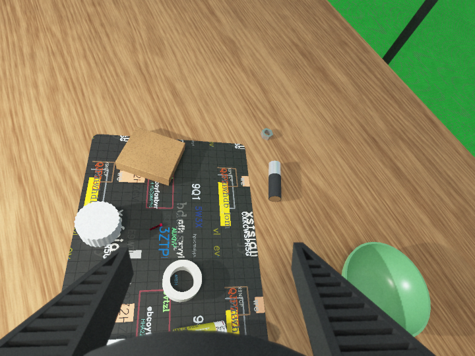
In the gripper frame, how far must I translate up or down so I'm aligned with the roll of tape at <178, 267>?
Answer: Down: 18.1 cm.
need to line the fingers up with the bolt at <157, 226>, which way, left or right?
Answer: Left.
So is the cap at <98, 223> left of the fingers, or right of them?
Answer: Left.
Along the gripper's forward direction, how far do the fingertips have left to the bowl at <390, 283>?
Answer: 23.4 cm.
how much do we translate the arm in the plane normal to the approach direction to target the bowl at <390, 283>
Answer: Right: 25.3 cm; down: 25.1 cm.
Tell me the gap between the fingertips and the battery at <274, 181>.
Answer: 36.9 cm.
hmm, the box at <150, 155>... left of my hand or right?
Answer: Left.
